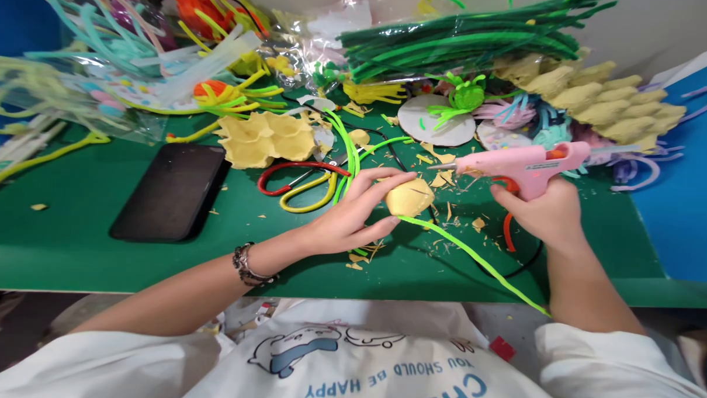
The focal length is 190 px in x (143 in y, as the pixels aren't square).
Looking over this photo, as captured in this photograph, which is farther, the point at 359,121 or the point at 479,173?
the point at 359,121

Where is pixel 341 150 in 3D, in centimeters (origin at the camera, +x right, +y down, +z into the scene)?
(-1.7, -9.8, 29.9)

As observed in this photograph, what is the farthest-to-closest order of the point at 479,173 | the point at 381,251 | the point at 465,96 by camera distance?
1. the point at 465,96
2. the point at 381,251
3. the point at 479,173

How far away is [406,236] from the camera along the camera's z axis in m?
0.244

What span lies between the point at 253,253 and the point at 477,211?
28.8 cm

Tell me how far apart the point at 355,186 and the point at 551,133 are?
348 mm

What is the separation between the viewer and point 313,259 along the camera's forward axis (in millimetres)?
239

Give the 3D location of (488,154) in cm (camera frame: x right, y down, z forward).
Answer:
(11.8, -5.2, 15.1)

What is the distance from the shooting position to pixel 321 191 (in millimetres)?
279

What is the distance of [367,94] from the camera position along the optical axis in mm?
313

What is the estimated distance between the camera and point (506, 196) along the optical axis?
0.593 ft

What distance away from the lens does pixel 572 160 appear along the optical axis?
0.132 meters

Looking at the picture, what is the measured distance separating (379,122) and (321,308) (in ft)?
1.250

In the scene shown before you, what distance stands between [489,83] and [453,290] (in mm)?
446

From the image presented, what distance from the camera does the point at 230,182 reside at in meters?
0.289

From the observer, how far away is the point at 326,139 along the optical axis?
30.4 centimetres

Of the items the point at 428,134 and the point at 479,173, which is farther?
the point at 428,134

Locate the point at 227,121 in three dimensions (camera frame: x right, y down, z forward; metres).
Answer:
(-0.165, -0.137, 0.287)

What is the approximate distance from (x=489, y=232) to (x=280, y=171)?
32.0 cm

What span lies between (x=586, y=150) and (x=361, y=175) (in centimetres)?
18.6

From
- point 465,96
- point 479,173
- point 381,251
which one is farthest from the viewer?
point 465,96

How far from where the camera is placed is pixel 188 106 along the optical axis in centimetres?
33.1
